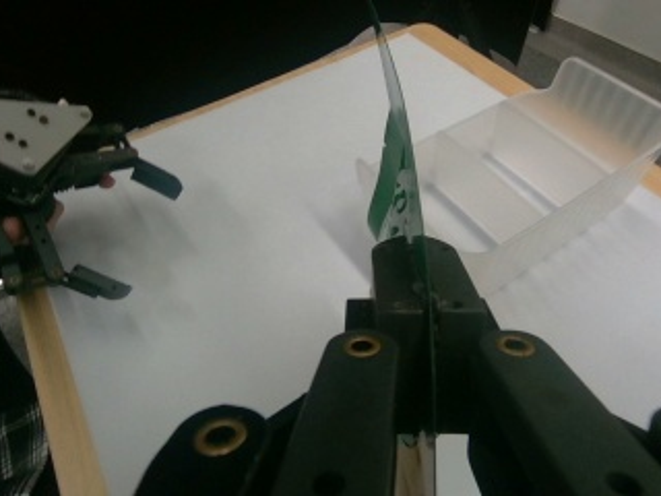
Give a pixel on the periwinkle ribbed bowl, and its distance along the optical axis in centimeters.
Not in frame.
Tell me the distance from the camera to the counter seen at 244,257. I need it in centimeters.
40.1
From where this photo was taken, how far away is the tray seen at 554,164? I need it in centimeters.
39.7
